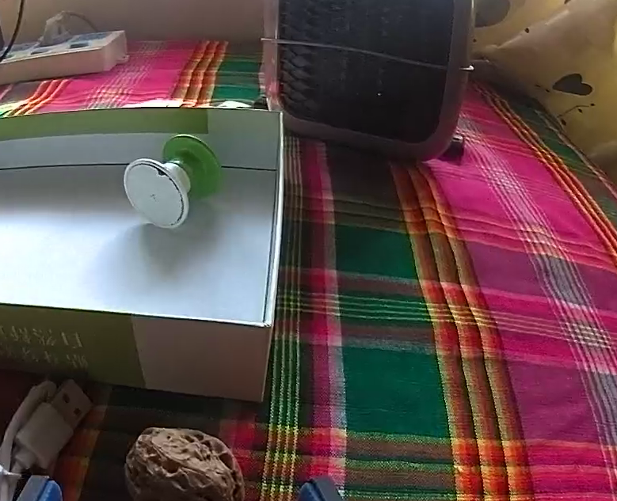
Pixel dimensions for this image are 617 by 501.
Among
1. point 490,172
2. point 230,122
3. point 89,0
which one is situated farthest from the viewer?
point 89,0

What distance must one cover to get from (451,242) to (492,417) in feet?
0.32

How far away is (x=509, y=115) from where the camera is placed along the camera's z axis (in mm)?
440

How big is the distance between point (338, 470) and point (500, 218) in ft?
0.61

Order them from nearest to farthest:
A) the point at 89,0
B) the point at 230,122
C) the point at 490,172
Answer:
the point at 230,122 < the point at 490,172 < the point at 89,0

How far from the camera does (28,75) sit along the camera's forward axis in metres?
0.40

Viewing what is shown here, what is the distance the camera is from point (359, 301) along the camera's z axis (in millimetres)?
194

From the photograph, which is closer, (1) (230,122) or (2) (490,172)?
(1) (230,122)

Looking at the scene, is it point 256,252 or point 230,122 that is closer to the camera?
point 256,252

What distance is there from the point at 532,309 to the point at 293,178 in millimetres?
138

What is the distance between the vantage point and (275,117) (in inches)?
9.47

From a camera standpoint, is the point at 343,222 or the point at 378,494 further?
the point at 343,222

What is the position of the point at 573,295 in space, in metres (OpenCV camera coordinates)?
(0.138, 0.014, 0.225)

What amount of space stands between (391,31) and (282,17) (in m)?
0.06

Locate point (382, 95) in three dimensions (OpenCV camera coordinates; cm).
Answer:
(4.5, -8.8, 26.6)

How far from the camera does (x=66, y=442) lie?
126mm

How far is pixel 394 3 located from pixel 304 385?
0.20 metres

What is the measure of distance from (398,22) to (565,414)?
7.90 inches

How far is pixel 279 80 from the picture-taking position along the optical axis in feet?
0.92

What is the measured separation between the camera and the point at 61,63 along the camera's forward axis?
15.63 inches

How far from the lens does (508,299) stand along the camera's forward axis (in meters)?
0.21

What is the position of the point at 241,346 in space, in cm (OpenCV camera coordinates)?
(-1.8, 2.6, 13.0)

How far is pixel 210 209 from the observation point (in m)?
0.23
